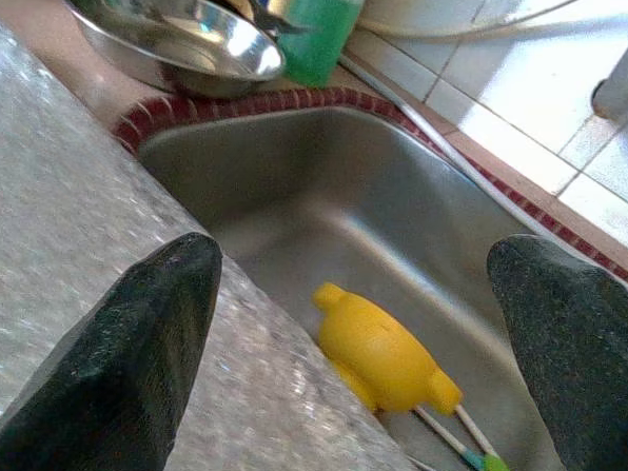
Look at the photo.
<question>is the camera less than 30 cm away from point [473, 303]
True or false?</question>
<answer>false</answer>
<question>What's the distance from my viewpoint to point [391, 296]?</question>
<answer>about 45.8 cm</answer>
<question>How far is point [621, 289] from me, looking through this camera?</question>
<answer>about 7.0 cm</answer>
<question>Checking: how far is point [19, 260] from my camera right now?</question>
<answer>about 13.9 cm</answer>
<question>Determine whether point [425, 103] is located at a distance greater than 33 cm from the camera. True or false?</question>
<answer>true</answer>
